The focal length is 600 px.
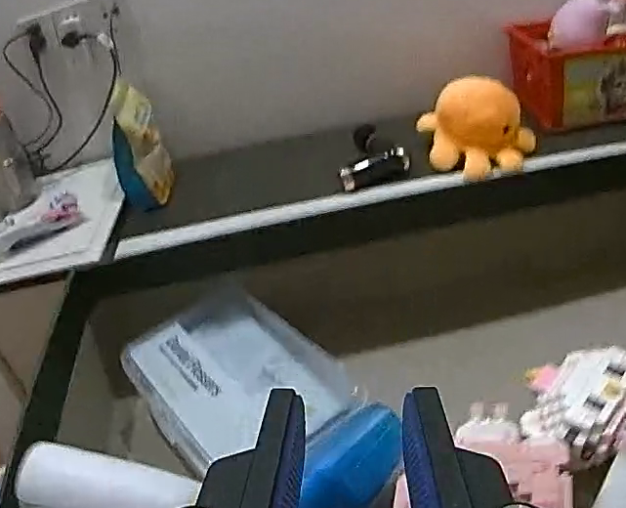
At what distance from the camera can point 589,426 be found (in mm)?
157

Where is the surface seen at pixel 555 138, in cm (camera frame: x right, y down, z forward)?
(42.8, -20.6, 99.5)

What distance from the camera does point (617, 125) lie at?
99.5cm

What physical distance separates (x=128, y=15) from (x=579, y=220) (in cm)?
104.8

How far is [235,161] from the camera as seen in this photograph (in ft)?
3.815

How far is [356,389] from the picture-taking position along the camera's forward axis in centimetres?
19.3

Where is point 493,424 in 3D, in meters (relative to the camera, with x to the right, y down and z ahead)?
(0.055, 0.052, 0.173)

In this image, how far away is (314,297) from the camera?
24.2cm

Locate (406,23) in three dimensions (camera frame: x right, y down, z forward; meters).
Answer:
(0.179, -0.449, 1.107)

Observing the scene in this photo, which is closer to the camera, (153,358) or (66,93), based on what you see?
(153,358)

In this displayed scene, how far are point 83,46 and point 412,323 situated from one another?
1055 mm

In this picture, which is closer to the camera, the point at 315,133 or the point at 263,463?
the point at 263,463

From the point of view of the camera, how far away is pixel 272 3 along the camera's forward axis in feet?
3.512

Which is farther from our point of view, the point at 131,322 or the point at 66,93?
the point at 66,93

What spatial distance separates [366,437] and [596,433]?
67mm

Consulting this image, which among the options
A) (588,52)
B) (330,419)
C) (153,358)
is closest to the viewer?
(330,419)

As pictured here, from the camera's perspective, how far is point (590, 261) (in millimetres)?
240

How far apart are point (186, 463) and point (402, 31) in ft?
3.485

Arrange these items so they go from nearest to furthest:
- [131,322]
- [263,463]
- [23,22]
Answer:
[263,463] → [131,322] → [23,22]

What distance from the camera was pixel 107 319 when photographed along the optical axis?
0.239 m

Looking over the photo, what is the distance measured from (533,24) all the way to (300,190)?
0.599 metres

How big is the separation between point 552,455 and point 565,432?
0.012 metres

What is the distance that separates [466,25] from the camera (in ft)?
3.652
